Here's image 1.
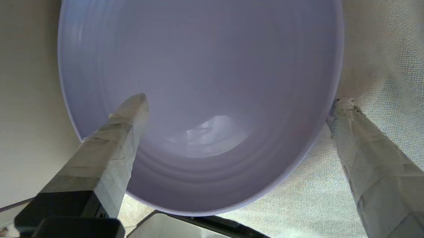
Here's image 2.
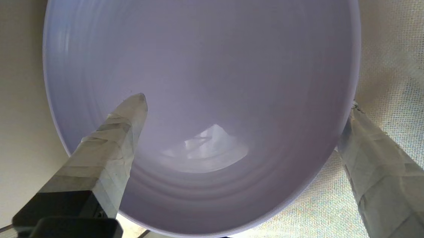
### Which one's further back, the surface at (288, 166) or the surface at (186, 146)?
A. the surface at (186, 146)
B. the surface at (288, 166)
A. the surface at (186, 146)

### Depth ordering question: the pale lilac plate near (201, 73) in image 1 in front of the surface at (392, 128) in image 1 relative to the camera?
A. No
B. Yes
A. No

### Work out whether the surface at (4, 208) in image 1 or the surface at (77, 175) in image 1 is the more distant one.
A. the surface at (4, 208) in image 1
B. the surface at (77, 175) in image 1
A. the surface at (4, 208) in image 1

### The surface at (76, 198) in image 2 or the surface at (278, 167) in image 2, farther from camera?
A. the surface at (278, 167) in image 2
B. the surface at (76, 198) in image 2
A. the surface at (278, 167) in image 2

